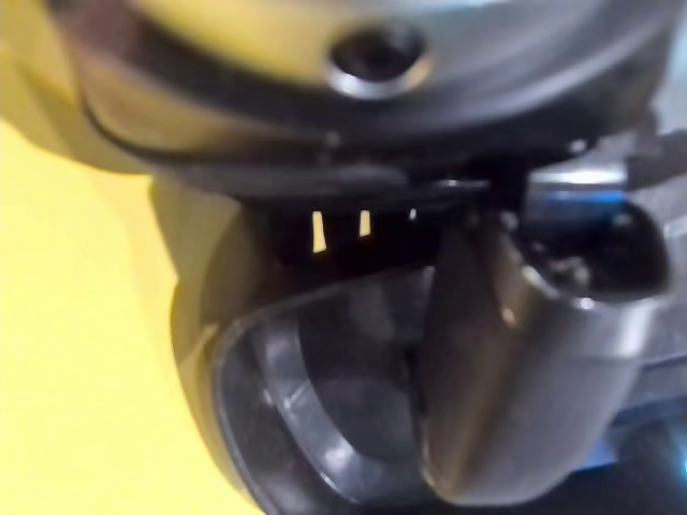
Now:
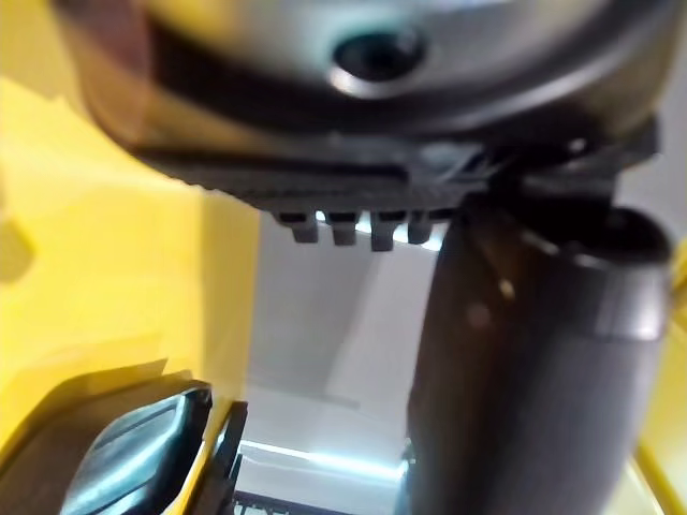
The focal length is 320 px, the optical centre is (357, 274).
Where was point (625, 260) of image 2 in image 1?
on the gripper
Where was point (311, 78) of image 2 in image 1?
moved
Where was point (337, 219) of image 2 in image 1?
on the gripper
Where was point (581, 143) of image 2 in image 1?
on the gripper
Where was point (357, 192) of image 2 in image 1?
on the gripper
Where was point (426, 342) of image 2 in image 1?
on the gripper
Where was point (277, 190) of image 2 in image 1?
on the gripper
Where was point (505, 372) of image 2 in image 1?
on the gripper
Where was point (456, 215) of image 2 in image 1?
on the gripper
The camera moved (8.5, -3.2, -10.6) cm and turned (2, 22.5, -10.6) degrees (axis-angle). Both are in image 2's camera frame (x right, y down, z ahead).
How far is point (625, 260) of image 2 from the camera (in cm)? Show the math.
Match in image 1: it moves with the camera, so can't triangulate
Estimated depth ≈ 4.2 cm
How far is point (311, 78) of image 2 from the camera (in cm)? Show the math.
Match in image 1: it moved, so can't triangulate
Estimated depth ≈ 4.3 cm
